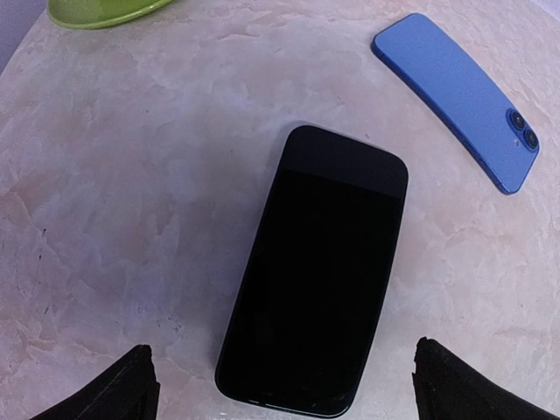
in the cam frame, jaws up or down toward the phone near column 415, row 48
up
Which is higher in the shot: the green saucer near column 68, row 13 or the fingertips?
the green saucer near column 68, row 13
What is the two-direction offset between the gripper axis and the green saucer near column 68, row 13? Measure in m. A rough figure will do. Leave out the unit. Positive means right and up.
-0.17, 0.15
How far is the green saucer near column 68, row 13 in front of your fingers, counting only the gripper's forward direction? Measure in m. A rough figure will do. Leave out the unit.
0.16
